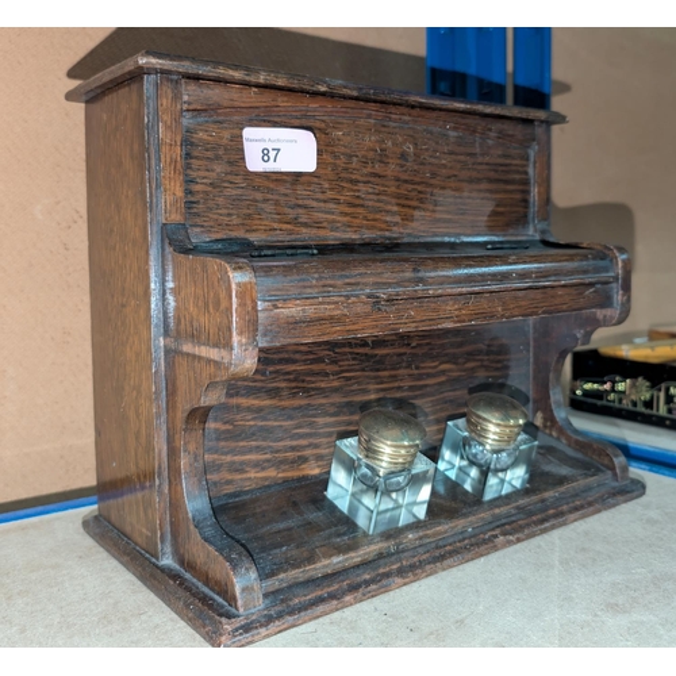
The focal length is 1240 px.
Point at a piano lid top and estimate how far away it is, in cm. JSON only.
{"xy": [294, 84], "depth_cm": 60.9}
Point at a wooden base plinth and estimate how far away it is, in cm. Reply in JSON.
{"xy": [376, 569], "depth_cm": 59.7}
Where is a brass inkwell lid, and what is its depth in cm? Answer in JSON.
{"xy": [390, 440], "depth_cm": 61.5}
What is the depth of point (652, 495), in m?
0.722
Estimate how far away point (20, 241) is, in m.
0.690
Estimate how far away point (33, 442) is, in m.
0.712
